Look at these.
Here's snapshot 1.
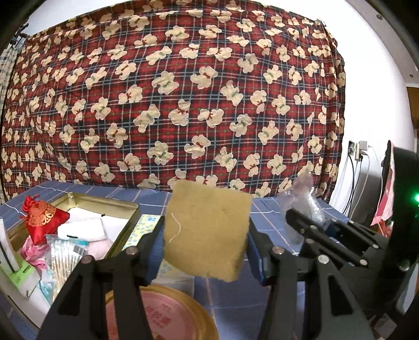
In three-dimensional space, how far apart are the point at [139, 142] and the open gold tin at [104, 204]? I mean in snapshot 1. About 21.6 centimeters, straight-line.
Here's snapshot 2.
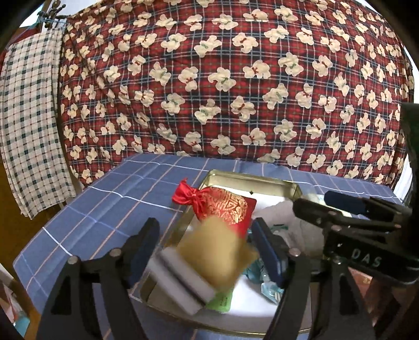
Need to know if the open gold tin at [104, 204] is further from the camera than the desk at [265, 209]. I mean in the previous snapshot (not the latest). No.
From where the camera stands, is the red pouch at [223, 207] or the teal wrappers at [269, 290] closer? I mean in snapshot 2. The teal wrappers is closer to the camera.
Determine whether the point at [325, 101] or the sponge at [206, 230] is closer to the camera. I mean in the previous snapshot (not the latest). Pretty sure it's the sponge at [206, 230].
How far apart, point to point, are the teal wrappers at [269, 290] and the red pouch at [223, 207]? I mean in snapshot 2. It's about 11.9 centimeters.
